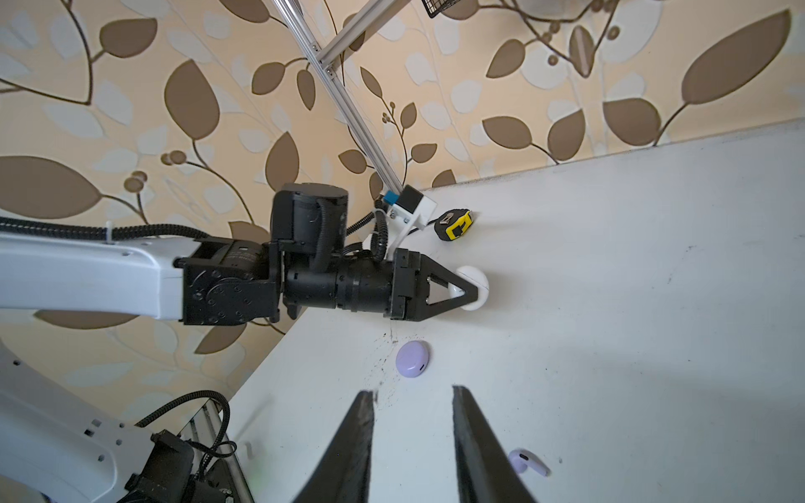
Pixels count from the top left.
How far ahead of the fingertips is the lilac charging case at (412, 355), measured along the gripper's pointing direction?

23.4 centimetres

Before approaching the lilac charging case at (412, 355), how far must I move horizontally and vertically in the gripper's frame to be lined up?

right by 0.3 centimetres and down by 22.3 centimetres

